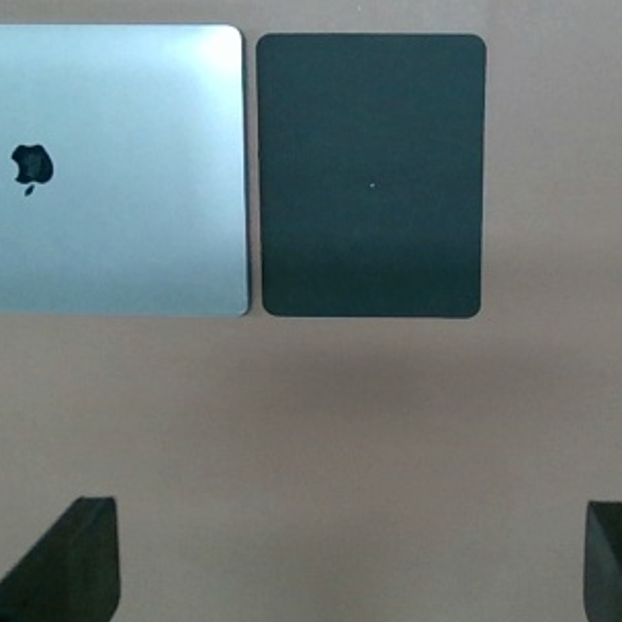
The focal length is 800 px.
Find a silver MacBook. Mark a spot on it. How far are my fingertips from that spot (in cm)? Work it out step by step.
Where the fingertips would meet: at (353, 519), depth: about 16.4 cm
Silver MacBook: at (39, 168), depth: about 57.4 cm
Forward = object depth - fingertip depth = 57.4 - 16.4 = 41.0 cm
Right of the fingertips: about -25.4 cm
Down from the fingertips: about -9.9 cm
Distance = sqrt(forward^2 + right^2 + down^2) = sqrt(41.0^2 + (-25.4)^2 + (-9.9)^2) = 49.2 cm
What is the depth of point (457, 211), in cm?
58.1
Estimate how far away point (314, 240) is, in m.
0.587
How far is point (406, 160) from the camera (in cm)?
57.5
